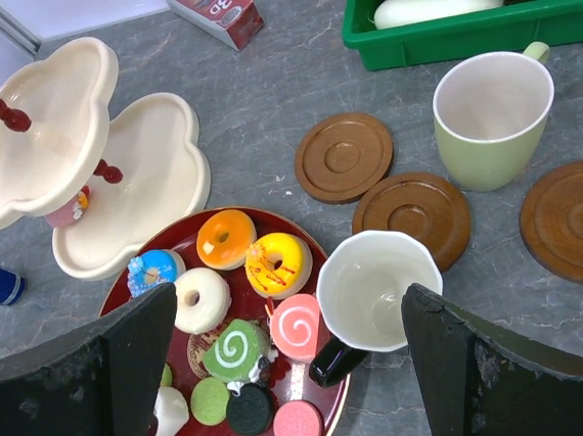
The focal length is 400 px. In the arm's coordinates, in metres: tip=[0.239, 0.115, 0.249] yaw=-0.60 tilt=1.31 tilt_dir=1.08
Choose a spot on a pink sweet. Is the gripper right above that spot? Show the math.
Pink sweet: at (296, 319)
Going straight down, the gripper lands at: (360, 344)
Error right in the picture ≈ -0.072 m
Error up in the picture ≈ 0.038 m
Picture right, in the arm's axes = (cos(yaw), sin(yaw)) = (cos(-0.60), sin(-0.60)) = (0.825, -0.565)
Picture up, in the arm's axes = (-sin(yaw), cos(yaw)) = (0.565, 0.825)
Move = error right * picture right + error up * picture up = -0.072 * (0.825, -0.565) + 0.038 * (0.565, 0.825) = (-0.038, 0.072) m
New position = tip + move = (0.239, 0.115) + (-0.038, 0.072) = (0.201, 0.187) m
Distance to move = sqrt((-0.038)^2 + 0.072^2) = 0.081 m
Lined up (within 0.02 m)? 0.081 >= 0.02, so no
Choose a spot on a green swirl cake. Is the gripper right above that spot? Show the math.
Green swirl cake: at (231, 359)
Going straight down, the gripper lands at: (360, 344)
Error right in the picture ≈ -0.136 m
Error up in the picture ≈ 0.006 m (measured parallel to the ground, though from here the point appears below the landing spot)
Picture right, in the arm's axes = (cos(yaw), sin(yaw)) = (cos(-0.60), sin(-0.60)) = (0.825, -0.565)
Picture up, in the arm's axes = (-sin(yaw), cos(yaw)) = (0.565, 0.825)
Move = error right * picture right + error up * picture up = -0.136 * (0.825, -0.565) + 0.006 * (0.565, 0.825) = (-0.109, 0.082) m
New position = tip + move = (0.239, 0.115) + (-0.109, 0.082) = (0.130, 0.197) m
Distance to move = sqrt((-0.109)^2 + 0.082^2) = 0.136 m
Lined up (within 0.02 m)? 0.136 >= 0.02, so no
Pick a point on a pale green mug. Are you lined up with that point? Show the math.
Pale green mug: at (493, 99)
Going straight down, the gripper lands at: (360, 344)
Error right in the picture ≈ 0.121 m
Error up in the picture ≈ 0.205 m
Picture right, in the arm's axes = (cos(yaw), sin(yaw)) = (cos(-0.60), sin(-0.60)) = (0.825, -0.565)
Picture up, in the arm's axes = (-sin(yaw), cos(yaw)) = (0.565, 0.825)
Move = error right * picture right + error up * picture up = 0.121 * (0.825, -0.565) + 0.205 * (0.565, 0.825) = (0.216, 0.101) m
New position = tip + move = (0.239, 0.115) + (0.216, 0.101) = (0.455, 0.216) m
Distance to move = sqrt(0.216^2 + 0.101^2) = 0.238 m
Lined up (within 0.02 m)? 0.238 >= 0.02, so no
